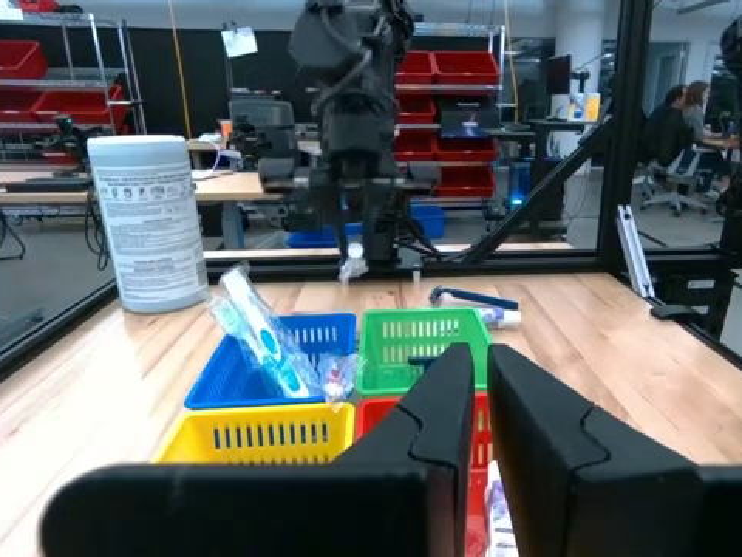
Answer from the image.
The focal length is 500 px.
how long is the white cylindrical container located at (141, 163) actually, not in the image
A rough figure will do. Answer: 0.21 m
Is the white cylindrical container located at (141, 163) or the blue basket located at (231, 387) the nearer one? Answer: The blue basket
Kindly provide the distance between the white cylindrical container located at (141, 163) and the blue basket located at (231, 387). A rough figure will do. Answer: 0.34 m
